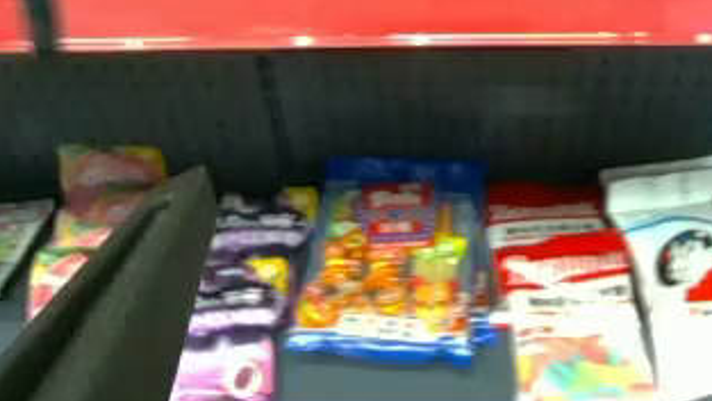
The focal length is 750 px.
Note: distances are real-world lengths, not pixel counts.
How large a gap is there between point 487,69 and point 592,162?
16.6 cm

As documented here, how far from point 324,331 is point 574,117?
0.336m

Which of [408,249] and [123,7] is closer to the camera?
[123,7]

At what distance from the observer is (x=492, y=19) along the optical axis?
0.330 m

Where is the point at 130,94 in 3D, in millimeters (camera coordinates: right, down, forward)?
(-224, -105, 795)

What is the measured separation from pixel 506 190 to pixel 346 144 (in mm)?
177

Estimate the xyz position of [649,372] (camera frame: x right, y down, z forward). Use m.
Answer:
(0.251, 0.148, 0.609)

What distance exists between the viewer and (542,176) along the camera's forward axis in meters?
0.810

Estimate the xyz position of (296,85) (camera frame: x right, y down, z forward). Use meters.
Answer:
(-0.057, -0.113, 0.765)

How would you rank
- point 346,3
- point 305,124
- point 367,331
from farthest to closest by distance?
point 305,124
point 367,331
point 346,3

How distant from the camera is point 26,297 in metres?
0.752

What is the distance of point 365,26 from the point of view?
339mm

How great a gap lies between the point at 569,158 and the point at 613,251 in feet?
0.518

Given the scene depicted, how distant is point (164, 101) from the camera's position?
0.795 m

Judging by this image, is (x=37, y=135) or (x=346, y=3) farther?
(x=37, y=135)

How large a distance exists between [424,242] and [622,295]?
188 mm

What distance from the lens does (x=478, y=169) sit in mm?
779

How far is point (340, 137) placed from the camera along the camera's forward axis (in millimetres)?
803

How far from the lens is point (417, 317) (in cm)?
65.2

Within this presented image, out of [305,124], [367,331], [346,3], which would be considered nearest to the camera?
[346,3]

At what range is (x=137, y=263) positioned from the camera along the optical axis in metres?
0.107

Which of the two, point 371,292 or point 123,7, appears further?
point 371,292

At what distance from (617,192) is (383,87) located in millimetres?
253
